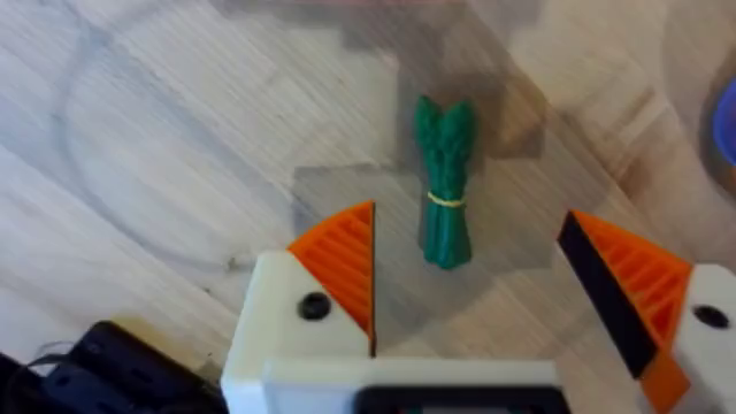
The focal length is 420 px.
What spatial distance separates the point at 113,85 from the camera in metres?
0.222

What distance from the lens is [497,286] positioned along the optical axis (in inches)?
10.86

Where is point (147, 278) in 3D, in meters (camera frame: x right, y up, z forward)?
(-0.136, -0.042, 0.263)

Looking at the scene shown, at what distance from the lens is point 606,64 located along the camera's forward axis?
8.93 inches

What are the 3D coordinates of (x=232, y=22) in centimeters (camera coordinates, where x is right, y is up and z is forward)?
(-6.7, 9.6, 21.4)

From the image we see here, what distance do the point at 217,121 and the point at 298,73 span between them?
0.052 m

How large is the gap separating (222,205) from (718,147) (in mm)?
294

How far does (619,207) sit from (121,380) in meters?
0.338

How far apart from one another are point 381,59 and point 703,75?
0.585ft

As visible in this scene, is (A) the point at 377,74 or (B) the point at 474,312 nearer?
(A) the point at 377,74

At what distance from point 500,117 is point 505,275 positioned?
10.3 cm

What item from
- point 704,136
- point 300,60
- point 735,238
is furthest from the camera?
point 735,238

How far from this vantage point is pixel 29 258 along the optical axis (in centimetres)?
25.4

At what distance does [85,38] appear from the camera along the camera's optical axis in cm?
21.4

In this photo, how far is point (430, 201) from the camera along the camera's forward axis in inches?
9.26

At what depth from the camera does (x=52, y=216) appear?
246 millimetres

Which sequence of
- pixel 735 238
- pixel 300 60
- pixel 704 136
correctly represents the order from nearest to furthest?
1. pixel 300 60
2. pixel 704 136
3. pixel 735 238

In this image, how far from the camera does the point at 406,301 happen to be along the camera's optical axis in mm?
277

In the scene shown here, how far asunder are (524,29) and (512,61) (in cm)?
1.7

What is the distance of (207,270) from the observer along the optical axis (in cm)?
26.2

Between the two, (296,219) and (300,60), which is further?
(296,219)

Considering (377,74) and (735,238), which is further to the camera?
(735,238)

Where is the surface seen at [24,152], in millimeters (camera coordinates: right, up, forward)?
(-189, 33, 232)
